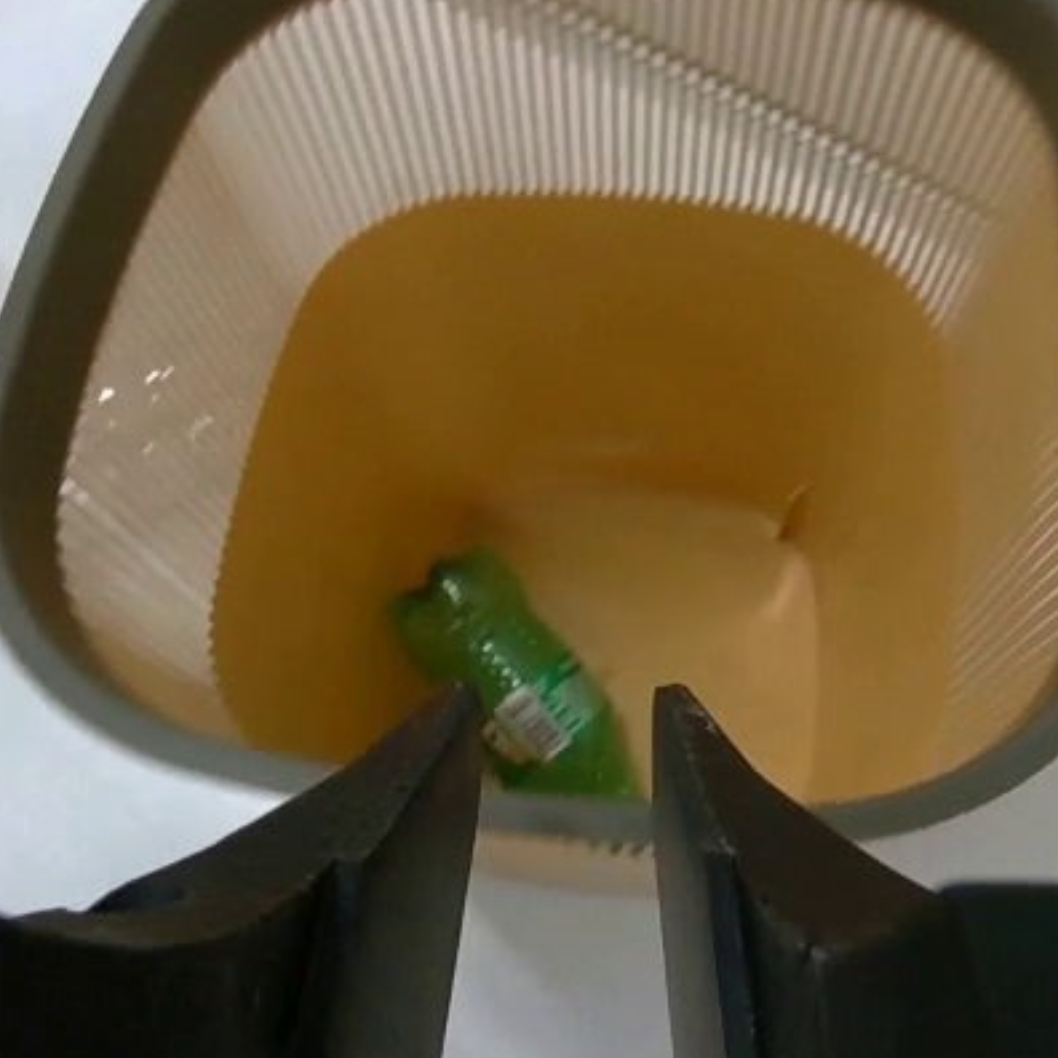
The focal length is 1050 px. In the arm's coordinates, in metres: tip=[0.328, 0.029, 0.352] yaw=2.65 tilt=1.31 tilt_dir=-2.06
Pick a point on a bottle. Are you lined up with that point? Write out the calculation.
Bottle: pixel (468, 626)
Going straight down, the gripper lands at: (598, 944)
Error right in the image ≈ -0.057 m
Error up in the image ≈ 0.126 m
Image right, in the arm's axes = (cos(yaw), sin(yaw)) = (cos(2.65), sin(2.65)) = (-0.882, 0.472)
Image up, in the arm's axes = (-sin(yaw), cos(yaw)) = (-0.472, -0.882)
Move = error right × image right + error up × image up = -0.057 × (-0.882, 0.472) + 0.126 × (-0.472, -0.882) = (-0.009, -0.138) m
New position = tip + move = (0.328, 0.029) + (-0.009, -0.138) = (0.319, -0.109) m
Distance to move = √((-0.009)² + (-0.138)²) = 0.138 m
Lined up (within 0.02 m)? 0.138 ≥ 0.02, so no
